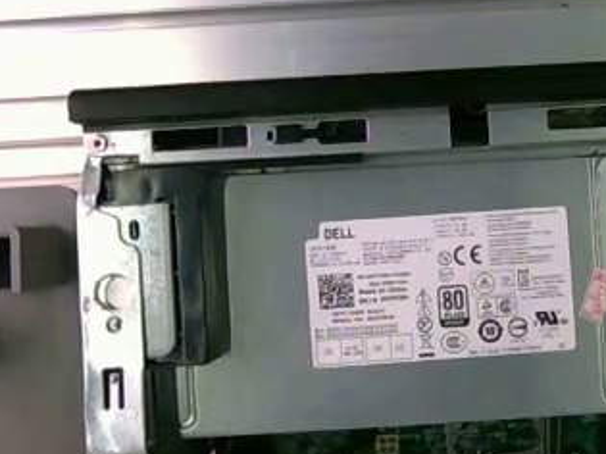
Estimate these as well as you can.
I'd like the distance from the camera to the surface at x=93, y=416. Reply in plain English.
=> Approximately 221 millimetres.
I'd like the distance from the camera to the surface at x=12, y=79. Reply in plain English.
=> Approximately 407 millimetres.
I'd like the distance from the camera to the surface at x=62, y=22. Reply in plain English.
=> Approximately 404 millimetres.
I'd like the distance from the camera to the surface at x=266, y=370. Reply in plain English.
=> Approximately 229 millimetres.
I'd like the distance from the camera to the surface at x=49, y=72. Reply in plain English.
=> Approximately 404 millimetres.
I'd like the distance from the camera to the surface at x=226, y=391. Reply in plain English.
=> Approximately 230 millimetres.
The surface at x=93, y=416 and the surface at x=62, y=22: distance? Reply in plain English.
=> Approximately 249 millimetres.
